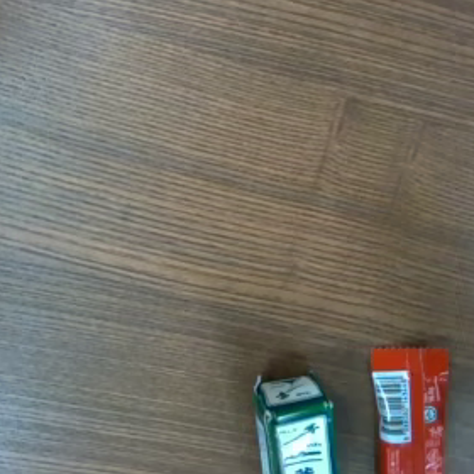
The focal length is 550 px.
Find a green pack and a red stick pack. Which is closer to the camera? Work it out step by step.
Green pack: at (293, 407), depth: about 22.4 cm
Red stick pack: at (410, 371), depth: about 24.8 cm
Comparison: 22.4 < 24.8
Closer: green pack
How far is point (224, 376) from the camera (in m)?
0.246
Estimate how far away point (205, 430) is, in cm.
24.8
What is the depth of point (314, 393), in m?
0.230
